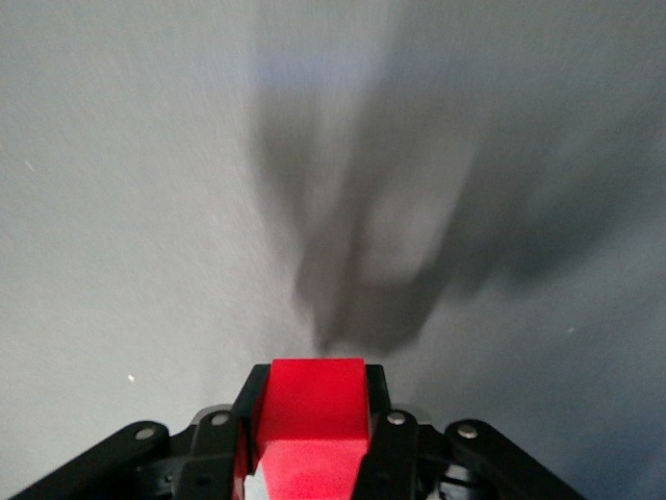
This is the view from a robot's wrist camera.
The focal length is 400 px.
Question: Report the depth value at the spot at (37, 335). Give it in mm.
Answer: 190 mm.

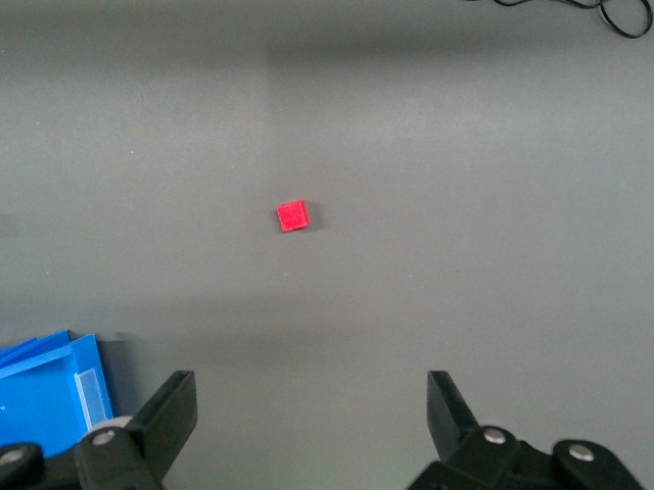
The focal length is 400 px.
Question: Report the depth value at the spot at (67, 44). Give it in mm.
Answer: 569 mm.

